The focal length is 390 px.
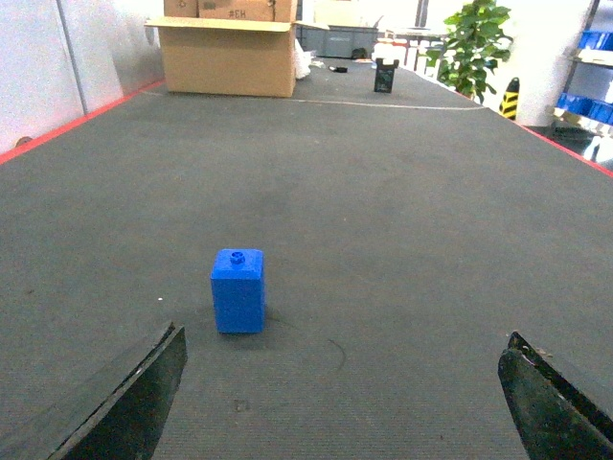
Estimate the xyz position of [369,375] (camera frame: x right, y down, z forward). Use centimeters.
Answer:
(4.8, 12.3, 34.9)

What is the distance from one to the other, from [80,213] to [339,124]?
2.472 feet

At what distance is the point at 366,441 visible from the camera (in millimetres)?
297

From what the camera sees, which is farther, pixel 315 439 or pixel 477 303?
pixel 477 303

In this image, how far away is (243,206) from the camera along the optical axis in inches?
24.99

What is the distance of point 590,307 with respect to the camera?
445mm

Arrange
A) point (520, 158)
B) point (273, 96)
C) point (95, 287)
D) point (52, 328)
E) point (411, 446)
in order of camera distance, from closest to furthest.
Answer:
point (411, 446), point (52, 328), point (95, 287), point (520, 158), point (273, 96)

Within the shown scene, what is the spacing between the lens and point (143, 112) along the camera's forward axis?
3.761 feet

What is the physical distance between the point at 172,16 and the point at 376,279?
1.306 meters

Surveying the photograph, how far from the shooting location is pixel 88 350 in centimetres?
36.0

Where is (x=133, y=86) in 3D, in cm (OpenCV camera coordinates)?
(-66.0, -55.7, 139.3)

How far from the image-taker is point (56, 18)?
0.966m

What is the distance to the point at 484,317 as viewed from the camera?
422 mm

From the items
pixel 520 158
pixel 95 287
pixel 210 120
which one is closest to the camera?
pixel 95 287

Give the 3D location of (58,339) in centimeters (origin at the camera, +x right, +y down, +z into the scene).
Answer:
(-24.7, 9.6, 36.9)

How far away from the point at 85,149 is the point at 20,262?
46.4 cm

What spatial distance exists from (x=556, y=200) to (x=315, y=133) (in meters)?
0.589

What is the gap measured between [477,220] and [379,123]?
0.630 meters

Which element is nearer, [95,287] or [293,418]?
[293,418]

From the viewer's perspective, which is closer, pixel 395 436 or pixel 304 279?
pixel 395 436

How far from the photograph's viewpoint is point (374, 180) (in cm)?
76.4

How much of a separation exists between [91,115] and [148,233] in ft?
2.497

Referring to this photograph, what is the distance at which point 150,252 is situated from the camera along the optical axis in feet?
1.657
